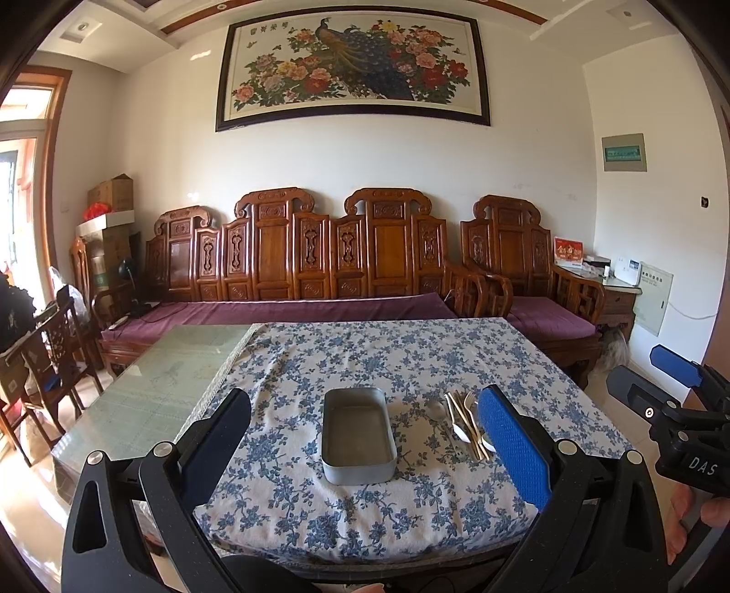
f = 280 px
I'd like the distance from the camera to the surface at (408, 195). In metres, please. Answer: about 1.56 meters
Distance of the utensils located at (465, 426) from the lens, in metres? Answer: about 0.52 meters
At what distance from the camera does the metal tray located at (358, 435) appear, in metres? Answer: about 0.51 meters
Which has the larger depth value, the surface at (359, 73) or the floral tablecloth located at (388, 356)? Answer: the surface at (359, 73)
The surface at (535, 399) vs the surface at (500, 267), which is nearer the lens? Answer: the surface at (535, 399)
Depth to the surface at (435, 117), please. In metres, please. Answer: about 1.41 meters
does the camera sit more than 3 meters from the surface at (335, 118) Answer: no
